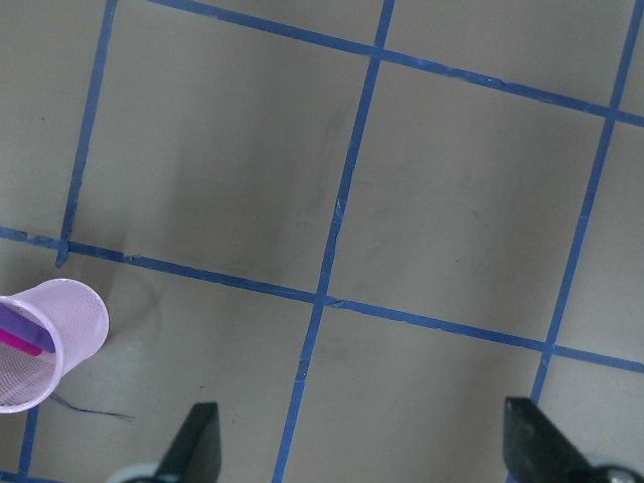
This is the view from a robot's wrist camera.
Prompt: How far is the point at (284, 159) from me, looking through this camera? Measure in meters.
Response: 0.441 meters

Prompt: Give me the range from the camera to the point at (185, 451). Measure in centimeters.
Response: 11.6 centimeters

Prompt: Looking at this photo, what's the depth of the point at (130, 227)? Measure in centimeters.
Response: 44.0 centimeters

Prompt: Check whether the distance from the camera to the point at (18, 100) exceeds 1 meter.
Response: no

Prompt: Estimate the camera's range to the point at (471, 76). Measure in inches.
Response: 17.4 inches

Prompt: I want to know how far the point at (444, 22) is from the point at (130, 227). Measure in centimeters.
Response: 35.1 centimeters

